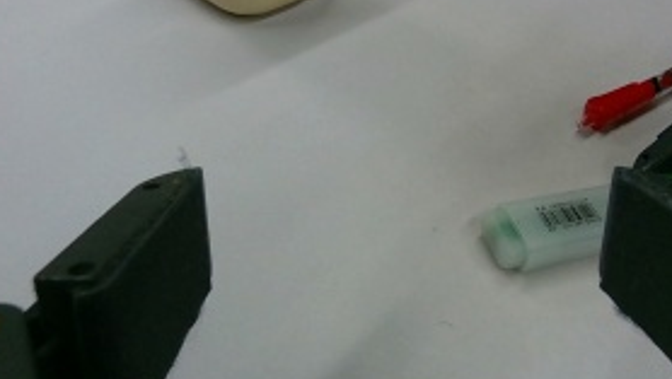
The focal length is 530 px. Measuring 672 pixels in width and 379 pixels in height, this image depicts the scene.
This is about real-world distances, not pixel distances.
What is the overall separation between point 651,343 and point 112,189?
0.19 meters

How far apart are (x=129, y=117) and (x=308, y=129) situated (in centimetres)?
7.4

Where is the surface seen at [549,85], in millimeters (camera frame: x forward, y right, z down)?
(265, 112, -54)

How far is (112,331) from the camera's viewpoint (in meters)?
0.07

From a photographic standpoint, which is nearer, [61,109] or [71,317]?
[71,317]

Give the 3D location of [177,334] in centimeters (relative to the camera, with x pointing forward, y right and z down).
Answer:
(8.8, -2.5, 2.3)

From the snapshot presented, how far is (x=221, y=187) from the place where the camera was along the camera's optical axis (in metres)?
0.20

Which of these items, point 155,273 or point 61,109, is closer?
point 155,273

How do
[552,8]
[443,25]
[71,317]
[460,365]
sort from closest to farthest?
[71,317] → [460,365] → [443,25] → [552,8]

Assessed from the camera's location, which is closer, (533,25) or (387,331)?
(387,331)

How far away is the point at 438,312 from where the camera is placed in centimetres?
17.1

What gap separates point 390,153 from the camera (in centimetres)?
21.9

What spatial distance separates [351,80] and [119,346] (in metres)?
0.20

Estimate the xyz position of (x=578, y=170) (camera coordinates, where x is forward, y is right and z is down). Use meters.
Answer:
(0.223, 0.106, -0.008)

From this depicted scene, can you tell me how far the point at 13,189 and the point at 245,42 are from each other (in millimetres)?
126

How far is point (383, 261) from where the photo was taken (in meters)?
0.18

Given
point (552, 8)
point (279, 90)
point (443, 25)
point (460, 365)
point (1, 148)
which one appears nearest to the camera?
point (460, 365)

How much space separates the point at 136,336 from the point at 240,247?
108 millimetres

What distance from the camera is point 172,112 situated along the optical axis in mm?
224

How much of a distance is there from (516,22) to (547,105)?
0.08 m

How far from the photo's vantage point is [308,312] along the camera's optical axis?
16.7 cm

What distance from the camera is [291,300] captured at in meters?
0.17

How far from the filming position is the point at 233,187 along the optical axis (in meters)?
0.20
